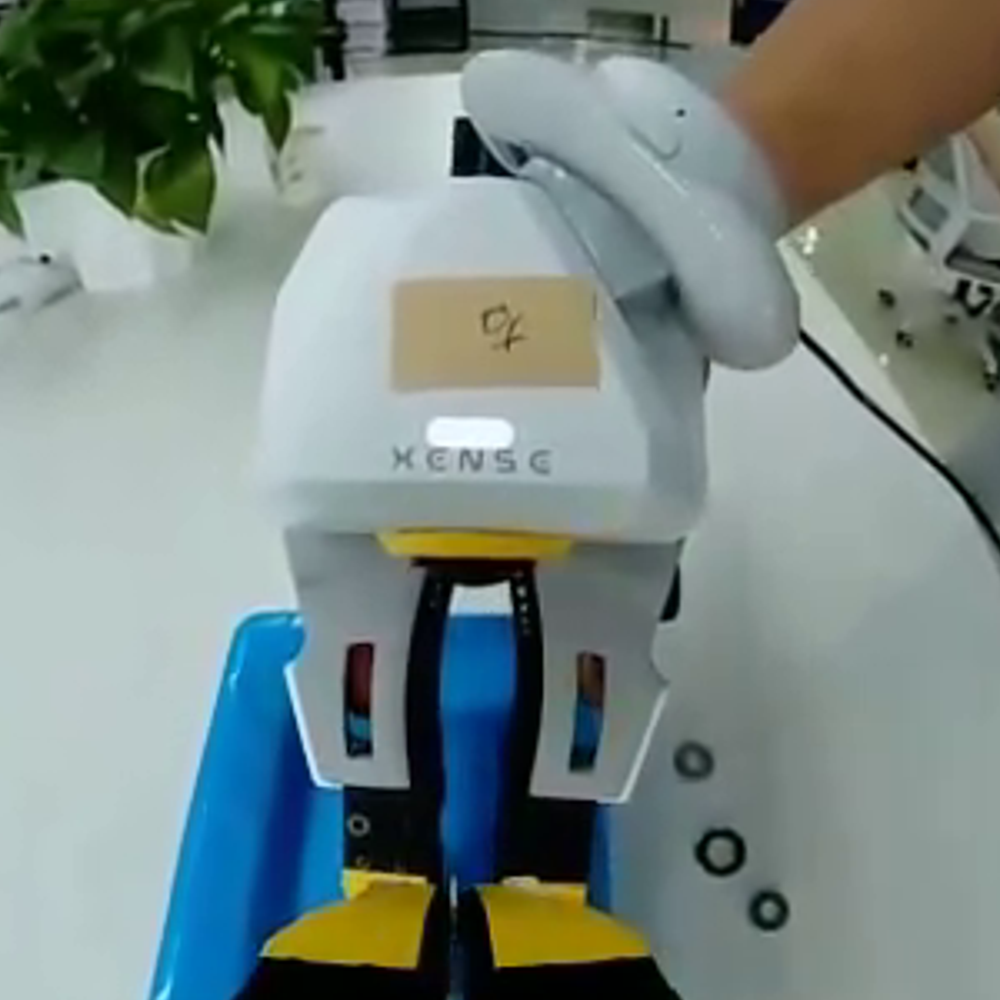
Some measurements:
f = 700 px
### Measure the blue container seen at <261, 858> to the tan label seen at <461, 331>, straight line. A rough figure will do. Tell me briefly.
About 0.20 meters apart.

